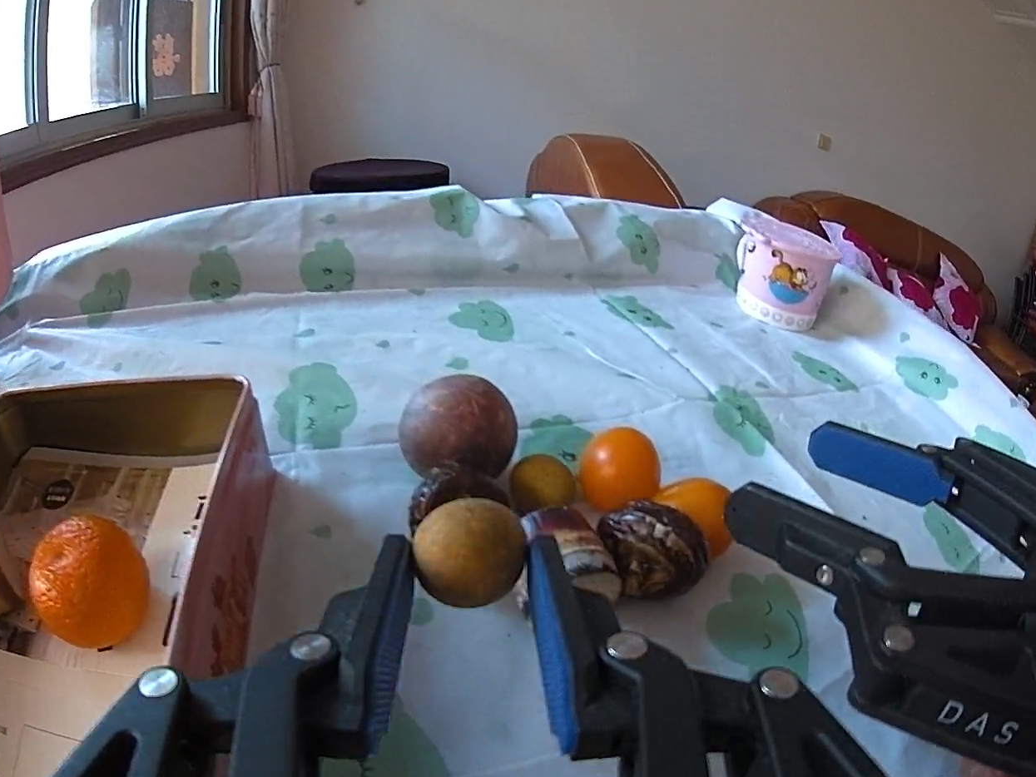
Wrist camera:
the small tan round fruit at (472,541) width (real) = 0.025 meters
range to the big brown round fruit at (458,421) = 0.186 meters
